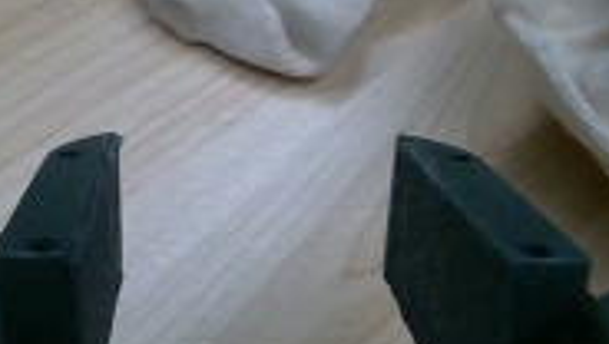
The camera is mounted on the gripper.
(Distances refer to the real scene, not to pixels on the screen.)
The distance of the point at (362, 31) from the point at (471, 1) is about 3 centimeters.
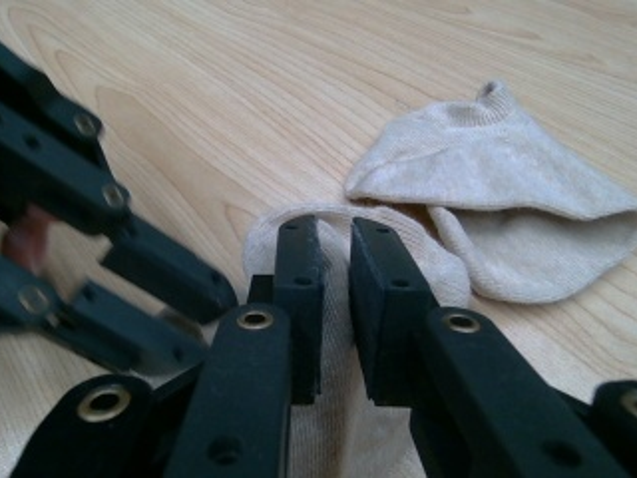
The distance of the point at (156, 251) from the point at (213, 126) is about 12 centimeters.
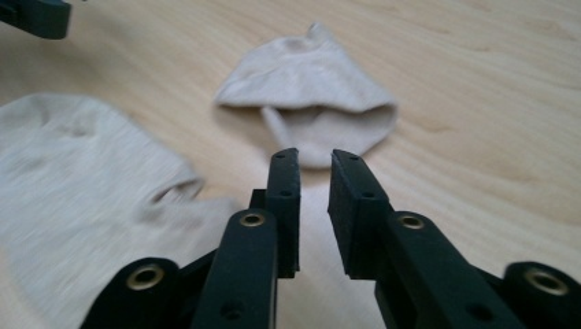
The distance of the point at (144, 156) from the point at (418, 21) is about 24 centimeters.
